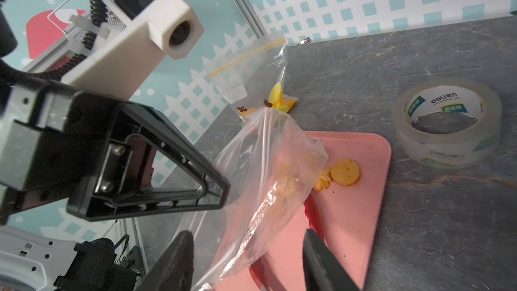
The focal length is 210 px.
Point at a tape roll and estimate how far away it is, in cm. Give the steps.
Pixel: (456, 150)
Edge pixels: (443, 168), (448, 78)
Size in the image = √((448 - 443)² + (168 - 78)²) = 90 px
True size ≈ 10.8 cm
Distance = focal length × true size / size in the image = 210 × 10.8 / 90 = 25.2 cm
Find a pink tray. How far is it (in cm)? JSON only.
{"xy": [350, 206], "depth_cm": 29.8}
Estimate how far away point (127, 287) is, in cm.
41.1
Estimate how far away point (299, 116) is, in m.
0.487
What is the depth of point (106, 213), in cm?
12.3
